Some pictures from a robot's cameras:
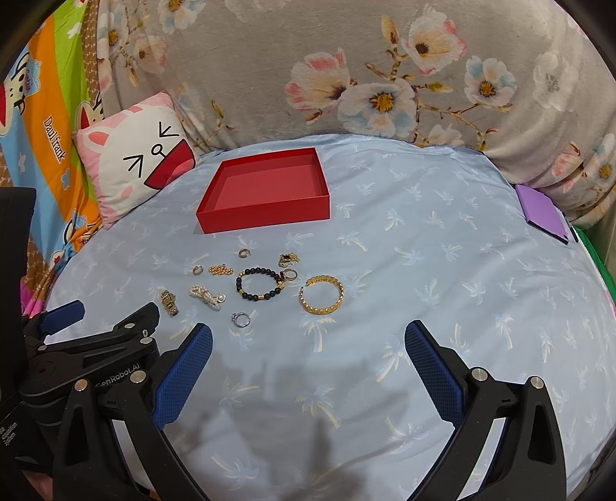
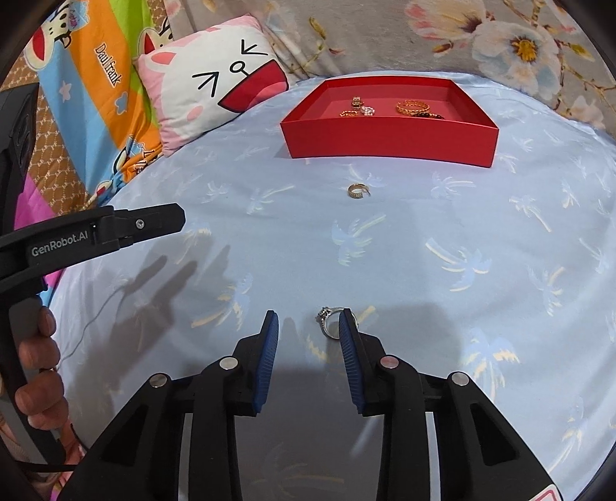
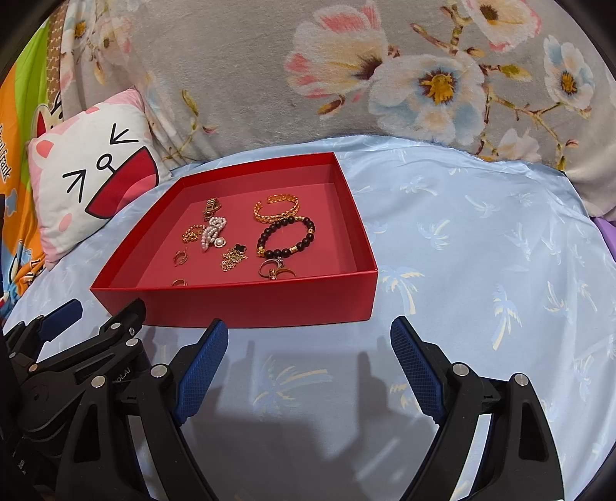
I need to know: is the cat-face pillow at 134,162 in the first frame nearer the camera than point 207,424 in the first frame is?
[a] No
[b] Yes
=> a
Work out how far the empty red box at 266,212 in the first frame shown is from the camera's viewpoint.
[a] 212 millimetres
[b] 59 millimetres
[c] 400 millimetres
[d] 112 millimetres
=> c
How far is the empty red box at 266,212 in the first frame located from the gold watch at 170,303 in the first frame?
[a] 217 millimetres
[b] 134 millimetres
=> a
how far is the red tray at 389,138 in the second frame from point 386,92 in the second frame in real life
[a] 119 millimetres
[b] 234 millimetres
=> b
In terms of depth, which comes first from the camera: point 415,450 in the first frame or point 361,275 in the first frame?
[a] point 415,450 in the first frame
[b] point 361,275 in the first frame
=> a
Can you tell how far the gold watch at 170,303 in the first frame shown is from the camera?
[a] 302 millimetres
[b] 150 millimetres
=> a
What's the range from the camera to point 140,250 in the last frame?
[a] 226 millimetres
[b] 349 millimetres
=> a
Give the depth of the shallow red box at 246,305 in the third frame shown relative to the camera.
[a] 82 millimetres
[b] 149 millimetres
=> b
